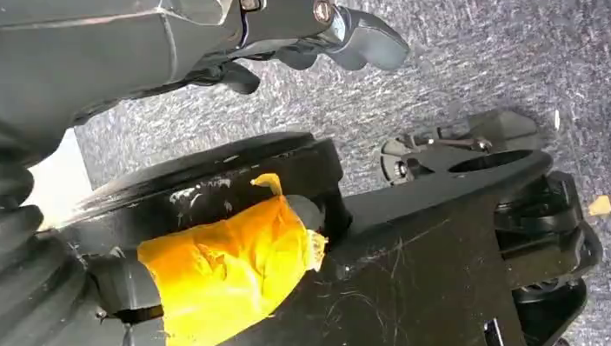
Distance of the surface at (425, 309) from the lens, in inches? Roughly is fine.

5 in.

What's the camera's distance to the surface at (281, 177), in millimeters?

119 mm, roughly.

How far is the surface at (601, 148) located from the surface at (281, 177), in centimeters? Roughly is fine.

Best guess: 53 cm.

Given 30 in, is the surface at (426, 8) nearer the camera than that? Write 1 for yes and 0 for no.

1

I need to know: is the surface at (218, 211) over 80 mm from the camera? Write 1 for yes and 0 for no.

1

